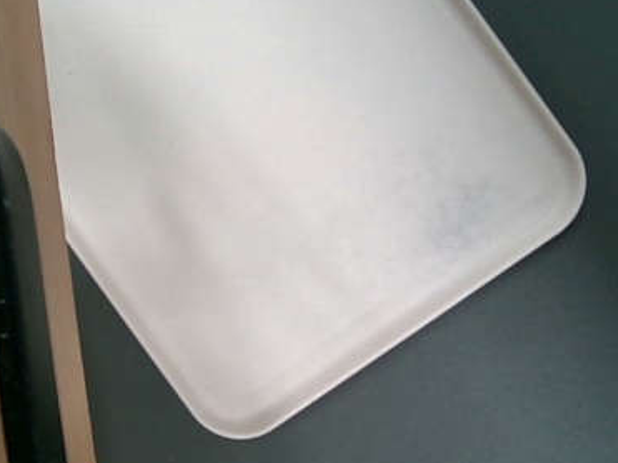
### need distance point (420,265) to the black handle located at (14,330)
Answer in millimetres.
roughly 288 millimetres

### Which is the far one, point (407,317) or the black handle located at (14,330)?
point (407,317)

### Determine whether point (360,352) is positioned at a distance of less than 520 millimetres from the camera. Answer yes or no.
yes

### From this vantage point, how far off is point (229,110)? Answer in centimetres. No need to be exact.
roughly 38 centimetres

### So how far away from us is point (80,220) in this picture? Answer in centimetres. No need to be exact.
roughly 39 centimetres

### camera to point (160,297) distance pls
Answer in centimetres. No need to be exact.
roughly 39 centimetres

